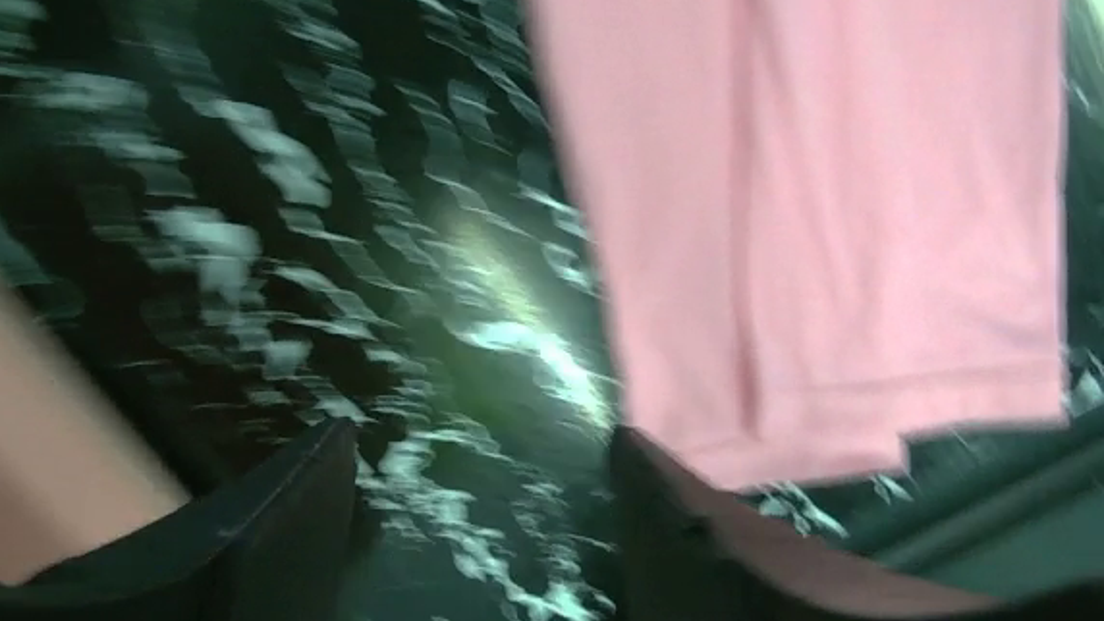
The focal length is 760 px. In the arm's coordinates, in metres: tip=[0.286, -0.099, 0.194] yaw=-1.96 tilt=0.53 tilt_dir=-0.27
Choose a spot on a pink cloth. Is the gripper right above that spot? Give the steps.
Pink cloth: at (801, 64)
Where the gripper would land: (514, 239)
Gap right in the image ≈ 0.112 m
Gap up in the image ≈ 0.075 m
Image right, in the arm's axes = (cos(yaw), sin(yaw)) = (cos(-1.96), sin(-1.96)) = (-0.379, -0.925)
Image up, in the arm's axes = (-sin(yaw), cos(yaw)) = (0.925, -0.379)
Move = gap right × image right + gap up × image up = 0.112 × (-0.379, -0.925) + 0.075 × (0.925, -0.379) = (0.027, -0.132) m
New position = tip + move = (0.286, -0.099) + (0.027, -0.132) = (0.313, -0.231) m
Length of the move = √(0.027² + (-0.132)²) = 0.135 m
Lined up (within 0.02 m)? 0.135 ≥ 0.02, so no
